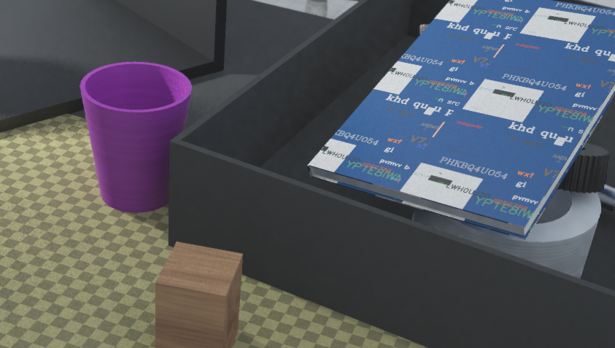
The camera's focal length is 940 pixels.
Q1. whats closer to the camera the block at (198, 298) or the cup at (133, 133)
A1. block

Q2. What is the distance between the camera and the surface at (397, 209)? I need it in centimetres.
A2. 63.4

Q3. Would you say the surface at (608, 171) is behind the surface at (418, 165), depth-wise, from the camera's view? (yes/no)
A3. Yes

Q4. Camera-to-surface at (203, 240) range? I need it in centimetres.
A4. 56.6

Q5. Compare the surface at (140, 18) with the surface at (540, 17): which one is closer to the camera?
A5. surface at (540, 17)

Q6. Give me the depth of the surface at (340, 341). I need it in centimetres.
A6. 52.2

